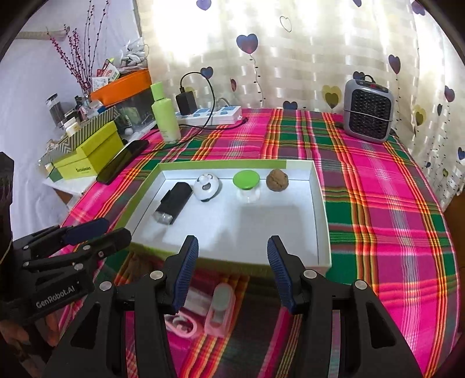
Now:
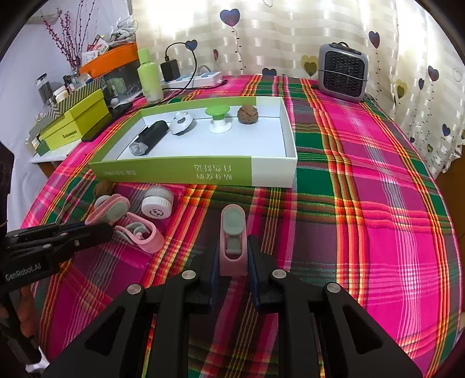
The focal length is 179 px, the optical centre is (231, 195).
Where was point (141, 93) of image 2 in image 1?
[157, 125]
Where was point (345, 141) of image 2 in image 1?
[372, 208]
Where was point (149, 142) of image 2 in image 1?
[173, 210]
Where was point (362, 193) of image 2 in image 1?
[381, 275]
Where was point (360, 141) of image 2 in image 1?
[386, 205]
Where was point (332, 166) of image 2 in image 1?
[359, 248]
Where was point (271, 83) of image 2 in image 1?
[294, 123]
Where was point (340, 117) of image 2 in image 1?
[367, 172]
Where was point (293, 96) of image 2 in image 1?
[319, 143]
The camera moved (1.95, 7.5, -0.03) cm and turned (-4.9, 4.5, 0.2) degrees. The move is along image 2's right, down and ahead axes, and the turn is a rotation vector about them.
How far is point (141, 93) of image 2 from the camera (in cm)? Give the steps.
Same point in image 1: (157, 125)
Lens distortion: too large to triangulate
Estimated depth ≈ 50.7 cm
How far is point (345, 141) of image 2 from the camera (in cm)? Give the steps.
Same point in image 1: (372, 208)
Lens distortion: too large to triangulate
Estimated depth ≈ 20.2 cm
